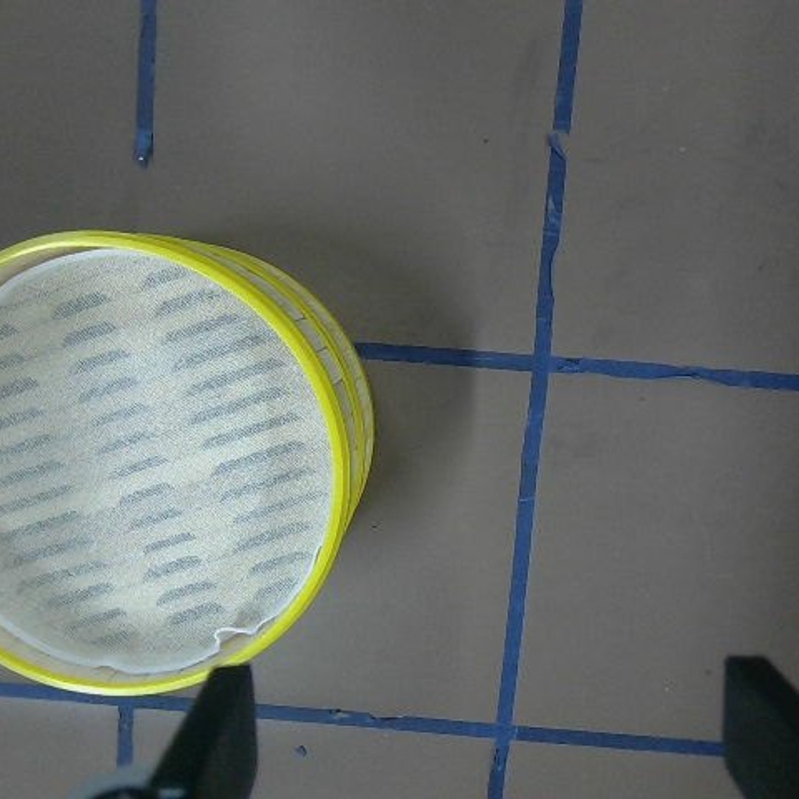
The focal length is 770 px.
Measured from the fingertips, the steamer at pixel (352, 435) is 9.1 inches away.
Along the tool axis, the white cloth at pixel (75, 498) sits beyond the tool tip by 9.1 inches.
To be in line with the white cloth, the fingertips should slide 7.5 inches left.
